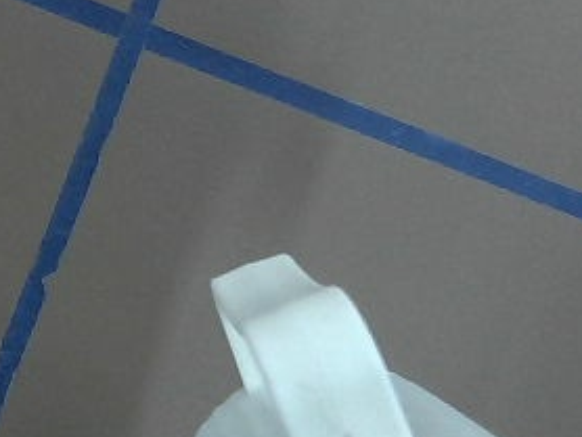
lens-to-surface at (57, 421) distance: 38.5 cm.
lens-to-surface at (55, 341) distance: 37.8 cm.
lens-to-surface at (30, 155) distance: 36.2 cm.
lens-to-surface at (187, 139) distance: 37.1 cm.
